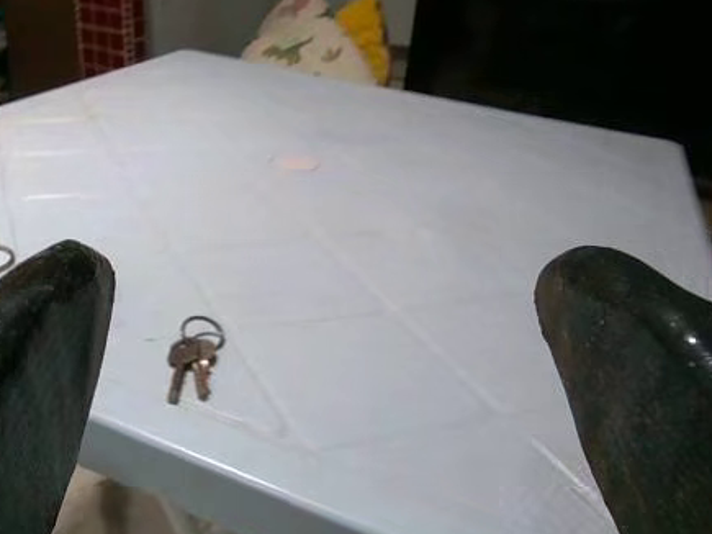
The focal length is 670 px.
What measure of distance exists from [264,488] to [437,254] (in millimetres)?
272

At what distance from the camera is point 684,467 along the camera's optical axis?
0.072m

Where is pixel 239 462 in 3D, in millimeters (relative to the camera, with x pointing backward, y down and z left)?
(-315, 94, 56)

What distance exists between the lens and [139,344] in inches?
15.05

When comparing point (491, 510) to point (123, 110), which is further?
point (123, 110)

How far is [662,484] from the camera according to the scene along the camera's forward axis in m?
0.076

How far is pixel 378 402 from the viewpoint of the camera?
1.204 feet

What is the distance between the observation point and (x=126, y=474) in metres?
0.331

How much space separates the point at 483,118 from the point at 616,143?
17.0 centimetres

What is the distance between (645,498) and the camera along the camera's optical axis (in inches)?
3.09

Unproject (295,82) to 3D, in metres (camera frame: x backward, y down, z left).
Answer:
(-0.952, -0.269, 0.089)

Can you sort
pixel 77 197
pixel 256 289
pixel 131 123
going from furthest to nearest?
pixel 131 123 > pixel 77 197 > pixel 256 289

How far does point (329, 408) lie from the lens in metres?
0.356

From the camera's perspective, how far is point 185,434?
325 millimetres

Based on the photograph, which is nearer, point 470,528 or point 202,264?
point 470,528

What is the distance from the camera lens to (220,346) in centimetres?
38.8

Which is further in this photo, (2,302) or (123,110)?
(123,110)

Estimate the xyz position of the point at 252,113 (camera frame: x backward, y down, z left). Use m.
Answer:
(-0.820, -0.194, 0.131)

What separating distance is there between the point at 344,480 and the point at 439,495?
0.145 feet

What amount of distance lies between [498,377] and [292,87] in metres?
0.641

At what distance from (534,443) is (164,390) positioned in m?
0.197

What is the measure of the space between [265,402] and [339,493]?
0.070 m

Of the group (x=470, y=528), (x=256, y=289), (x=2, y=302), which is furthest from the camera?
(x=256, y=289)
